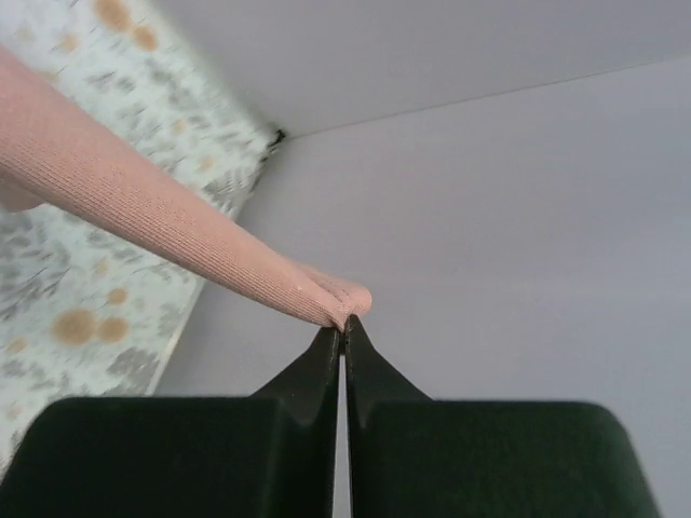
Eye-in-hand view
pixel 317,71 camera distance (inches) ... 21.8
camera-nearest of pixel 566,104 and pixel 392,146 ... pixel 566,104
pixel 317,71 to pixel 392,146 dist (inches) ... 5.5
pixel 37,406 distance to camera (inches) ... 16.9
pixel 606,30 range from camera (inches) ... 15.4
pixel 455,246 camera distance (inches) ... 16.8
